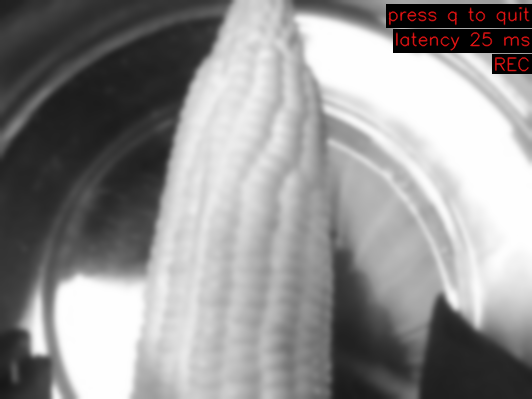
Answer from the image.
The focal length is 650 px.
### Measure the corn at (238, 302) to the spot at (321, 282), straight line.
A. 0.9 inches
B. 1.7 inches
A

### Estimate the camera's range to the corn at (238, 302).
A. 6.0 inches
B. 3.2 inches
A

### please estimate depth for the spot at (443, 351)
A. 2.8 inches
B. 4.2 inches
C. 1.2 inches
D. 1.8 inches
B

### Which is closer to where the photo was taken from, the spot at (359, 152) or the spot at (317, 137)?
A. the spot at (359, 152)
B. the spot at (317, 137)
B

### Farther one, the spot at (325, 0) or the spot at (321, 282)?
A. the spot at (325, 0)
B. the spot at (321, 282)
A

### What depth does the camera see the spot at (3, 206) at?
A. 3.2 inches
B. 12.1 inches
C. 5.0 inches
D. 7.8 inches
D

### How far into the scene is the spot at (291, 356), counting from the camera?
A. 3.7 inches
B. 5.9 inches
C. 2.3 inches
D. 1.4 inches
B

